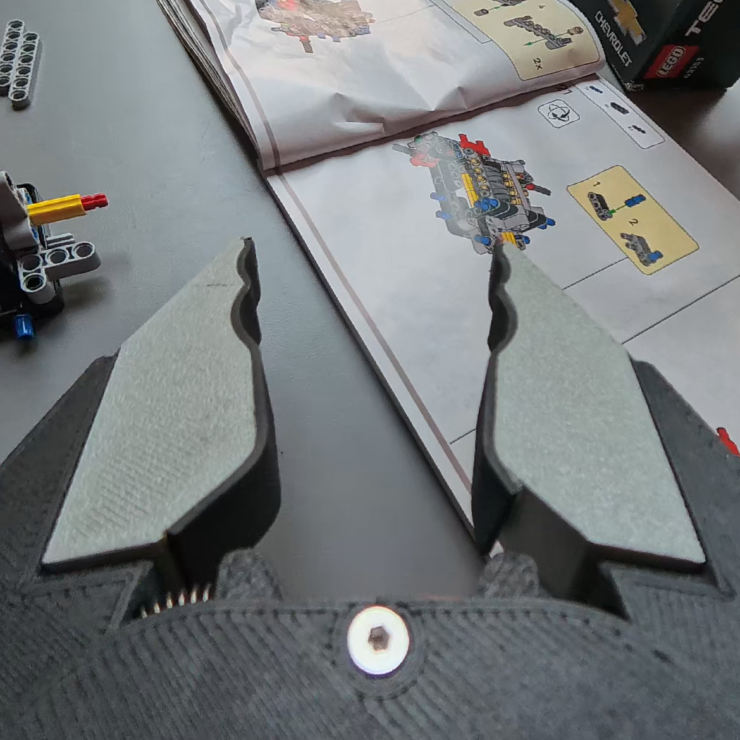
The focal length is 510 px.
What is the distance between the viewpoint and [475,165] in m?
0.217

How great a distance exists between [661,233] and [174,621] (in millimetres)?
231

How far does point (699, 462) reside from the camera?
0.075 m

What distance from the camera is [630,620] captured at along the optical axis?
0.060m

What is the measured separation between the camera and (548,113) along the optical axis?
234 mm

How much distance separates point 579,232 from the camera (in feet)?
0.684

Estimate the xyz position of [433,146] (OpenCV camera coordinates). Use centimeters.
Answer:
(2.9, -10.3, 21.8)

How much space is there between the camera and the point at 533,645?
54mm

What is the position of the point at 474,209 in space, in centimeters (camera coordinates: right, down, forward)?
(4.5, -7.0, 20.8)

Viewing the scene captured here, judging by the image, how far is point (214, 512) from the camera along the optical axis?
0.070 meters

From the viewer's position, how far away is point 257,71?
20.5cm

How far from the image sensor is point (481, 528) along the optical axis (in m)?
0.083

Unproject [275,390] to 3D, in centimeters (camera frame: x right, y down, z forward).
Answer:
(-3.2, 0.5, 17.5)

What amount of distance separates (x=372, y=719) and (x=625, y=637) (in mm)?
26
